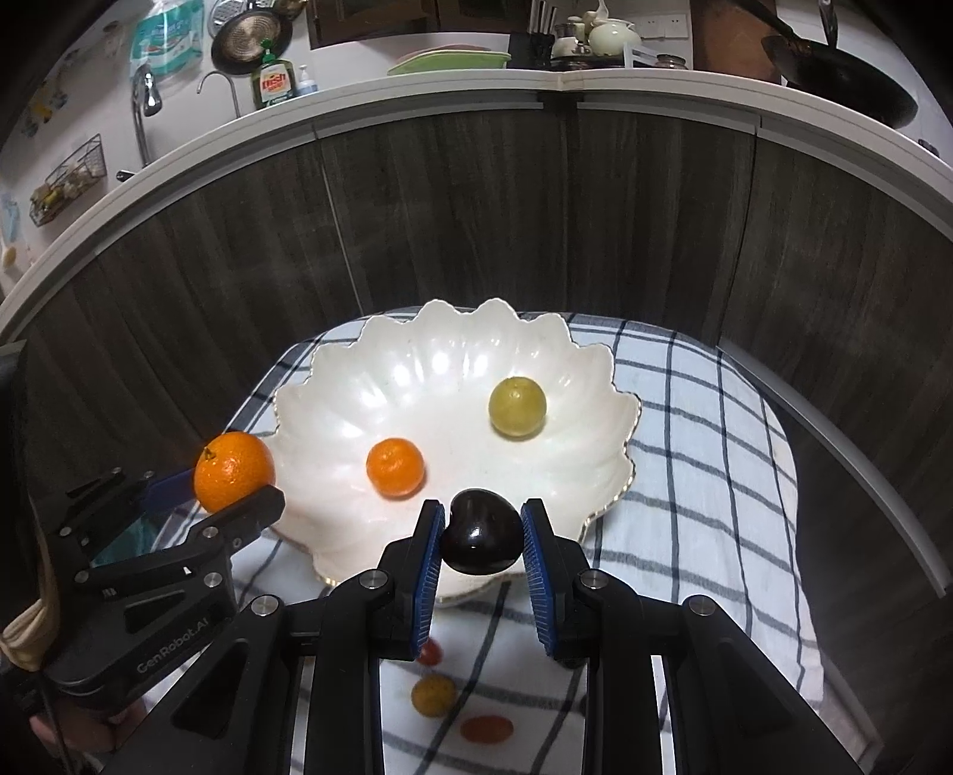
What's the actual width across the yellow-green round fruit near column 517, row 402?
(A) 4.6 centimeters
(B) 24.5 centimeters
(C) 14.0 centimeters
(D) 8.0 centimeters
A
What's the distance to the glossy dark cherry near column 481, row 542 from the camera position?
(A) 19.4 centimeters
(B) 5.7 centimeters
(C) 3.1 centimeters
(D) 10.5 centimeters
D
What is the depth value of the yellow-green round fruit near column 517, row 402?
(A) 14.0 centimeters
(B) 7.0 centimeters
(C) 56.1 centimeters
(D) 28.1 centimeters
D
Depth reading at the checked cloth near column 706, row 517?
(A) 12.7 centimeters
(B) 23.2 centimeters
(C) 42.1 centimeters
B
